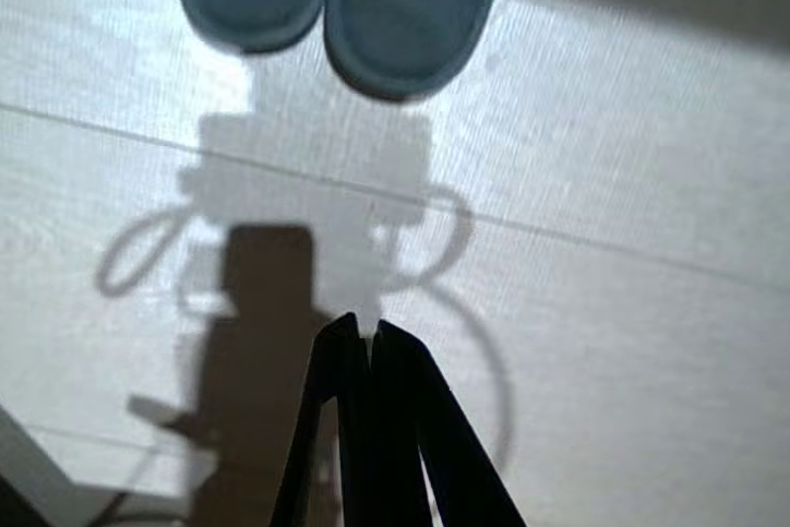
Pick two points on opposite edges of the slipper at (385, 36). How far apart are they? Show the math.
Physical size ≈ 7.7 cm
Edges: (325, 36), (479, 36)
Size in pixels = 479 - 325 = 154 px
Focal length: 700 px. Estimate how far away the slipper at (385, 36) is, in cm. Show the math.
Depth = focal length · physical size / size in pixels = 700 · 7.7 / 154 = 35.0 cm
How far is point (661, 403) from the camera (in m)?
0.46
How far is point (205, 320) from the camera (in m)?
0.43
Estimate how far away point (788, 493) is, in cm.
48.5
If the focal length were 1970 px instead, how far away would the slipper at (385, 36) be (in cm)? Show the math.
Depth = focal length · physical size / size in pixels = 1970 · 7.7 / 154 = 98.5 cm
